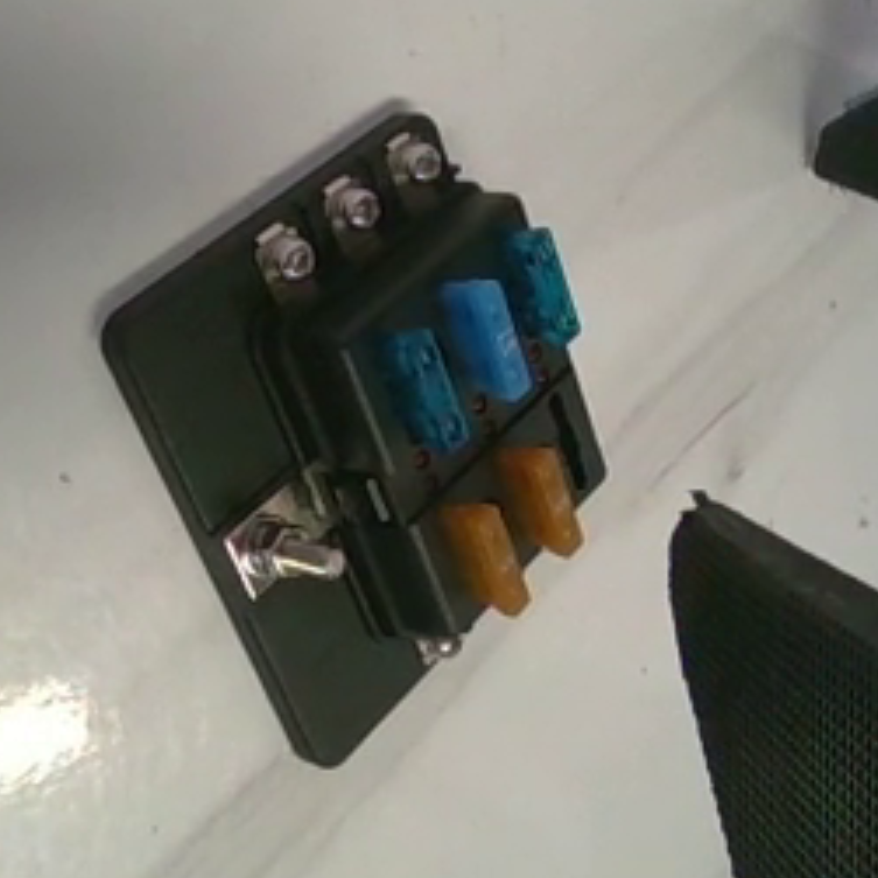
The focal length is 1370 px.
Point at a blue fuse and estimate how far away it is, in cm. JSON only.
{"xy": [480, 330], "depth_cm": 18.6}
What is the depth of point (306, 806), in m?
0.212
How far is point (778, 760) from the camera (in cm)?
11.8
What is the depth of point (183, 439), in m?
0.181
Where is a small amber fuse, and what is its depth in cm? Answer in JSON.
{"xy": [473, 526], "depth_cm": 19.3}
